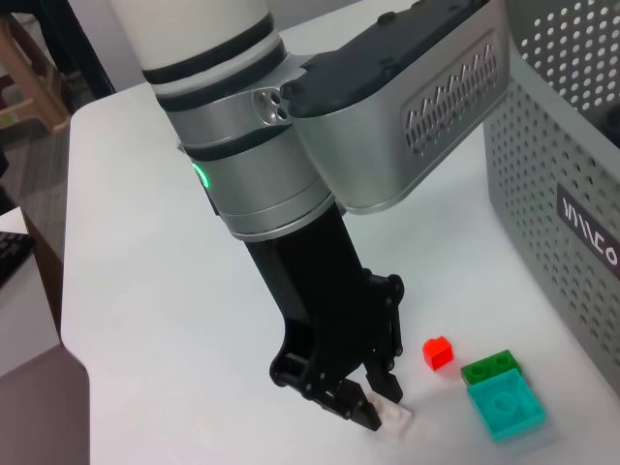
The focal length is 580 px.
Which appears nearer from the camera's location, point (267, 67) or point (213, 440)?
point (267, 67)

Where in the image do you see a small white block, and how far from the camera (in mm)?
(396, 419), 353 mm

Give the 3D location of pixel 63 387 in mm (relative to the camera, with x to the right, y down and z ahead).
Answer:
(-339, 203, 796)

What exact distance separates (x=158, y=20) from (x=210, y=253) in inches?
12.71

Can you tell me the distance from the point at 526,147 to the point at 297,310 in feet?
0.530

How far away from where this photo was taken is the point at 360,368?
1.268 feet

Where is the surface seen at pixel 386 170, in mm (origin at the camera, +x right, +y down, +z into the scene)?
(22, -21, 187)

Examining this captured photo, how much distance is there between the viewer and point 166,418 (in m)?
0.399

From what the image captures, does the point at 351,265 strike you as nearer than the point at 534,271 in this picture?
Yes

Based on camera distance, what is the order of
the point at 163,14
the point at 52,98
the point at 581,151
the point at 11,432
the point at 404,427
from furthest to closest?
the point at 52,98 → the point at 11,432 → the point at 404,427 → the point at 581,151 → the point at 163,14

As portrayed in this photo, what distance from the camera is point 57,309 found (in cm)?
84.7

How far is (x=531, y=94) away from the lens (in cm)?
28.6

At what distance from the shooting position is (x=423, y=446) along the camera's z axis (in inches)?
13.35

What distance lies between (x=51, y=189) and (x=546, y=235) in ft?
7.586

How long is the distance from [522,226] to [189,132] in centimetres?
24.1

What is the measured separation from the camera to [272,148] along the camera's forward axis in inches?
8.68

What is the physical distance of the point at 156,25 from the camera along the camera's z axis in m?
0.198

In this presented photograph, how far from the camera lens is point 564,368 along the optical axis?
13.80 inches
